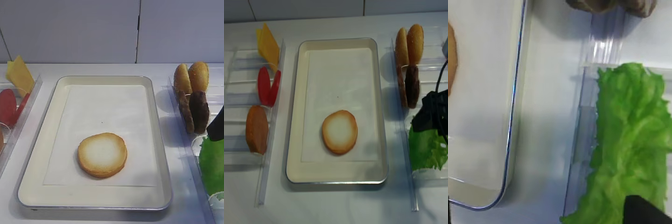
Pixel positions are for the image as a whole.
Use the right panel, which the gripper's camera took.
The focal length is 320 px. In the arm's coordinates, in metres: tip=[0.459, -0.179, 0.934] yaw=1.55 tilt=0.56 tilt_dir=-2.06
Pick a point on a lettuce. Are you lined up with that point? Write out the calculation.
Lettuce: at (631, 169)
Spot straight below the gripper: (618, 162)
Error right in the picture: about 0.025 m
Error up in the picture: about 0.012 m (as if seen from straight overhead; perspective puts the point's pixel below the landing spot)
Picture right, in the arm's axes = (cos(yaw), sin(yaw)) = (cos(1.55), sin(1.55)) = (0.021, 1.000)
Picture up, in the arm's axes = (-sin(yaw), cos(yaw)) = (-1.000, 0.021)
Move = error right * picture right + error up * picture up = 0.025 * (0.021, 1.000) + 0.012 * (-1.000, 0.021) = (-0.011, 0.025) m
Goal = tip + move = (0.459, -0.179) + (-0.011, 0.025) = (0.448, -0.154) m
Length of the move = sqrt((-0.011)^2 + 0.025^2) = 0.027 m
Lined up (within 0.02 m)? 0.027 >= 0.02, so no
